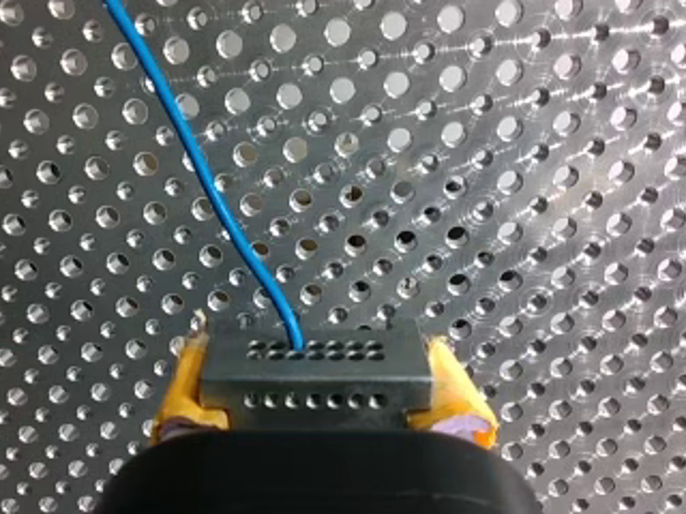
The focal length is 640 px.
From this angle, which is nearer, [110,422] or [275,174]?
[275,174]

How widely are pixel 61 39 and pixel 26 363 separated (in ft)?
0.464

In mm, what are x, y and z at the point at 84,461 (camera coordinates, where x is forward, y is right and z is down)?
(299, -123, 98)

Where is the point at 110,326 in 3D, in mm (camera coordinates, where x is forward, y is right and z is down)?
(280, -103, 31)

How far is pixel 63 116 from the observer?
0.815 feet

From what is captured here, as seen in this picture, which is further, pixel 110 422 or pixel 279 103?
pixel 110 422

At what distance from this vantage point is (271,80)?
0.243 metres

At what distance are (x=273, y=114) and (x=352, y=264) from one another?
0.222 feet

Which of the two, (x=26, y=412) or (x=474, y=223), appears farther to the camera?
(x=26, y=412)

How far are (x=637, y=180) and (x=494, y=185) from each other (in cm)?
5.3

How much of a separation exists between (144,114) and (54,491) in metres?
0.190

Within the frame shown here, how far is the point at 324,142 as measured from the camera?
250 millimetres

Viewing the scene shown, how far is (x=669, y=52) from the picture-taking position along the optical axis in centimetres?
23.8

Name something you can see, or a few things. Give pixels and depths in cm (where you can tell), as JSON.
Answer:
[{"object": "black connector", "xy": [314, 360], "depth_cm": 13.5}, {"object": "blue cable", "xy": [202, 161]}]

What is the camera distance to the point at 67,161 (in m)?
0.254

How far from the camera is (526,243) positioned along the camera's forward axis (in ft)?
0.855

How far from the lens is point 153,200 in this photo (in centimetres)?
25.8

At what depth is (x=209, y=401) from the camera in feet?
0.437
